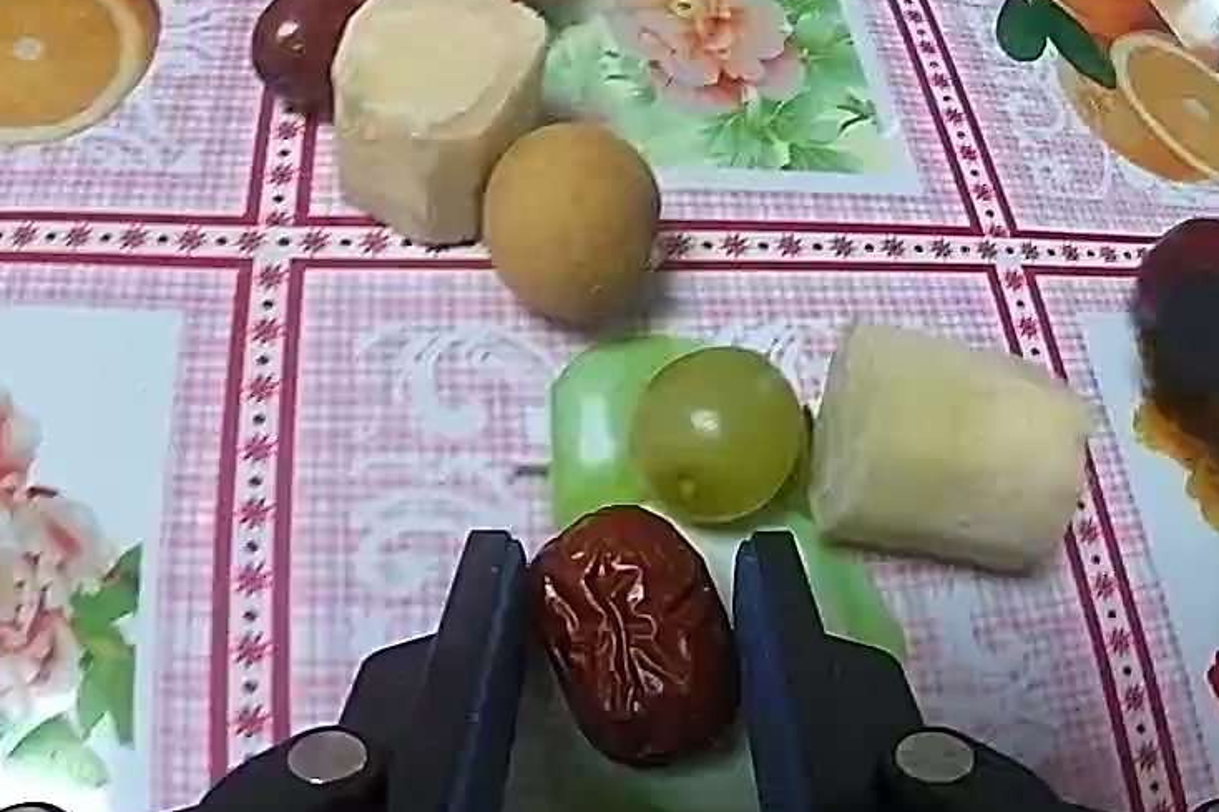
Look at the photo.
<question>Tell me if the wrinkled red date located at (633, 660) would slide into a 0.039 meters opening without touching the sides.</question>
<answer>Yes</answer>
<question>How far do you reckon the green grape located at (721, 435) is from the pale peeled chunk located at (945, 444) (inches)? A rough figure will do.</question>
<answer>Around 1 inch.</answer>
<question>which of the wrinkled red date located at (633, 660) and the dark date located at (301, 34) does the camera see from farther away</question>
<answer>It's the dark date.</answer>
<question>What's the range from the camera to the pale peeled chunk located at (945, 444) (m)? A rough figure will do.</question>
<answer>Depth: 0.12 meters.</answer>
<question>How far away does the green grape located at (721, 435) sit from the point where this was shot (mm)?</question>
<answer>129 millimeters from the camera.</answer>
